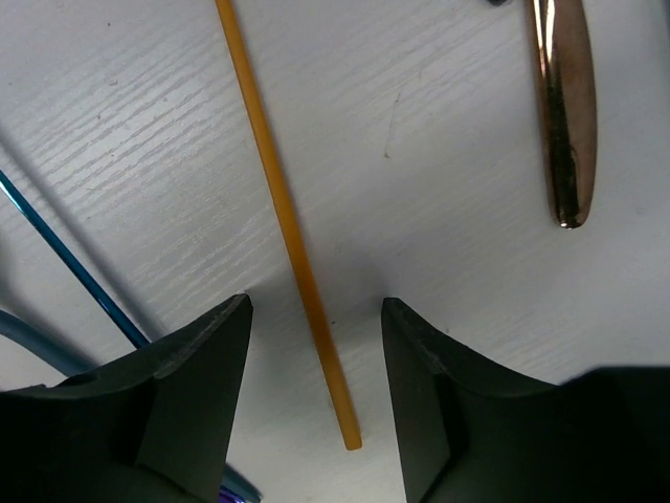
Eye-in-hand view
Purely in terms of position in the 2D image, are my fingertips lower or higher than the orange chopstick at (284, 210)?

Lower

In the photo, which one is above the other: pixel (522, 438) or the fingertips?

The fingertips

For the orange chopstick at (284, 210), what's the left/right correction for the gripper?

1.0cm left

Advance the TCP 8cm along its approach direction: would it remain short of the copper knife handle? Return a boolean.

False

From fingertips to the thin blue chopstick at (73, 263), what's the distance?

Roughly 8.4cm

